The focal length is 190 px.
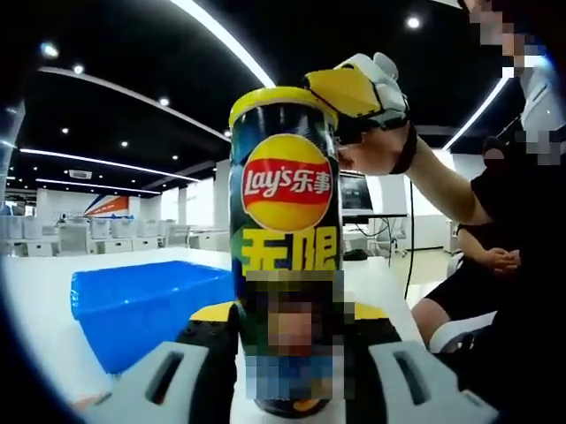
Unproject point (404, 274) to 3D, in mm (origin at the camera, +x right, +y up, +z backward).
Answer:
(1795, -920, -2378)

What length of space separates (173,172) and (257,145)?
6208 mm

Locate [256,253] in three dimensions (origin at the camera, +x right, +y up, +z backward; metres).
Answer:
(-0.015, -0.018, -0.084)

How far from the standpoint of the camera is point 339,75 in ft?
0.254

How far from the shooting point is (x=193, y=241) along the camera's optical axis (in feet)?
8.666

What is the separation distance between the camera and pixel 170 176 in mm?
5054

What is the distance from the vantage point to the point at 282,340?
77 millimetres

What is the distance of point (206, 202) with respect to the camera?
5.079m

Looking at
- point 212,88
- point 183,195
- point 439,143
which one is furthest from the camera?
point 183,195

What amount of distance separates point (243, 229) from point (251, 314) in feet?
0.144

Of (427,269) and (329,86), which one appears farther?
(427,269)

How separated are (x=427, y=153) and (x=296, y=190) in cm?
23.9

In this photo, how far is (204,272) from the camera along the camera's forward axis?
274 millimetres

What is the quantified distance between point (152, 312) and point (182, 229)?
2.773m

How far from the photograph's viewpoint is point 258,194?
83mm

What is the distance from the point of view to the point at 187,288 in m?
0.173

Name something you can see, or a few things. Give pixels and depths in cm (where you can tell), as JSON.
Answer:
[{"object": "seated person", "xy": [469, 265]}, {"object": "yellow lid", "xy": [272, 92], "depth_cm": 8.2}, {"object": "blue box", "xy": [141, 304], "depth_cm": 11.6}]

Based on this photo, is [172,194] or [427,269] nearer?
[427,269]
